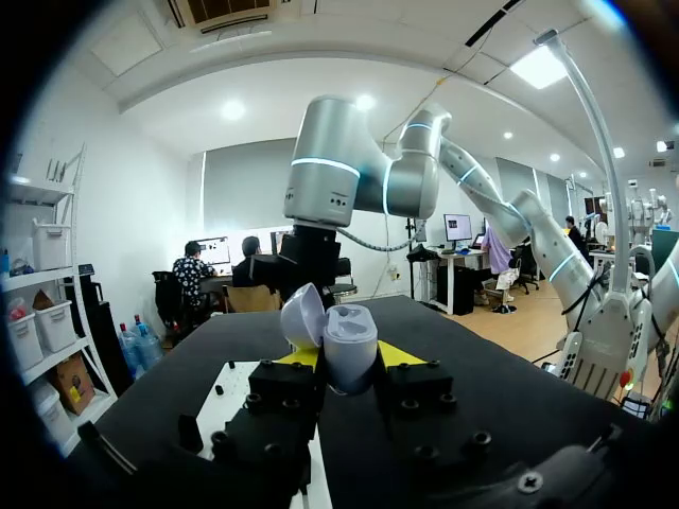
1. The point at [254, 120] — depth, in cm? Write numbers in words.
Two hundred twelve centimetres.
2. Now find how far the point at [385, 123] is from the point at [254, 104]. I need it in cm. Write numbers in words.
One hundred sixty-nine centimetres.
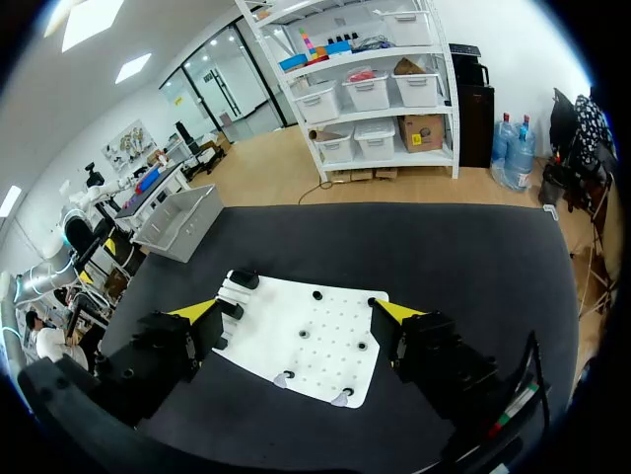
3. The point at [341, 344] — depth, in cm? Write numbers in words.
Twenty-three centimetres.
4. Now find how far the point at [262, 351] is from the point at [370, 403]. I need it in cm. Write numbers in words.
Seventeen centimetres.
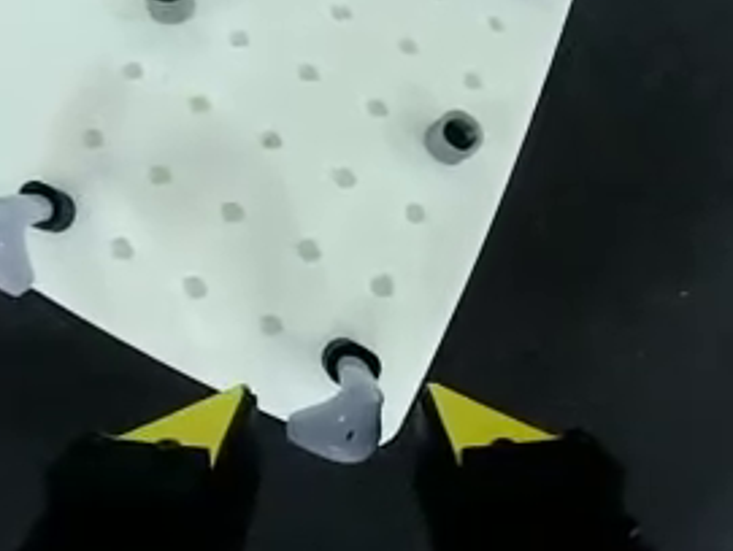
5. The point at [715, 122] — depth, in cm? Write numbers in words.
Seventeen centimetres.
6. Now find how far the point at [715, 122] is from the point at [623, 6]. I need it in cm. Write numbers in words.
Five centimetres.
